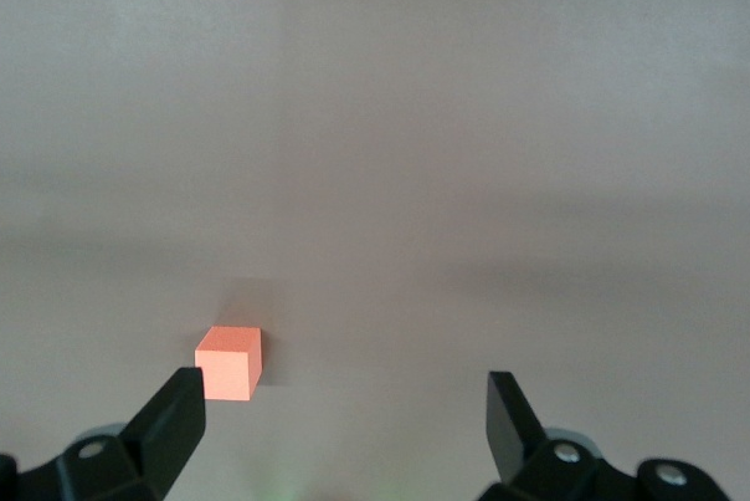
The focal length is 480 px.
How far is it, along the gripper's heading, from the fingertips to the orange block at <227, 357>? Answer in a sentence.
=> Looking down the gripper's axis, the fingertips are behind the orange block at <227, 357> by 36.6 centimetres.
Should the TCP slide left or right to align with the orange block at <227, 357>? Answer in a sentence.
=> Compared with the jaws, the orange block at <227, 357> is off to the left.
